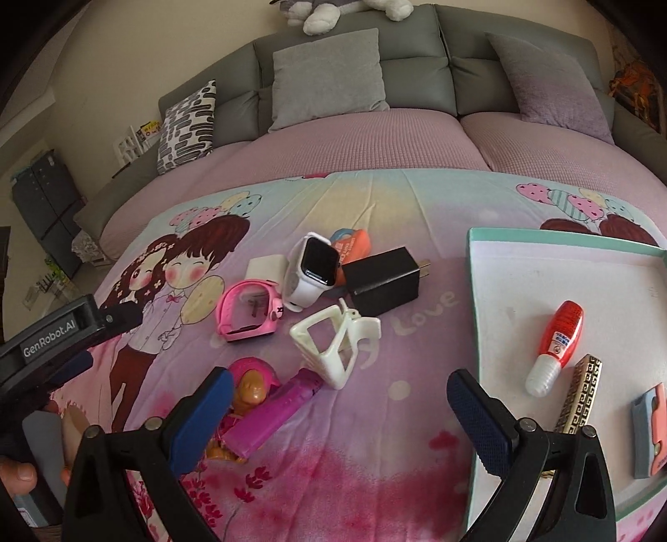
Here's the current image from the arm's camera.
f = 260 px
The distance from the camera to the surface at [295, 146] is 21 inches.
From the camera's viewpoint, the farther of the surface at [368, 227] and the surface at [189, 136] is the surface at [189, 136].
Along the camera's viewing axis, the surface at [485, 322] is 6 inches out.
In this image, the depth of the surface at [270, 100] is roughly 32 inches.
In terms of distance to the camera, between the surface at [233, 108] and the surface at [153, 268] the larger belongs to the surface at [233, 108].
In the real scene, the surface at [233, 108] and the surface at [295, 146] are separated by 26 inches, point to point.
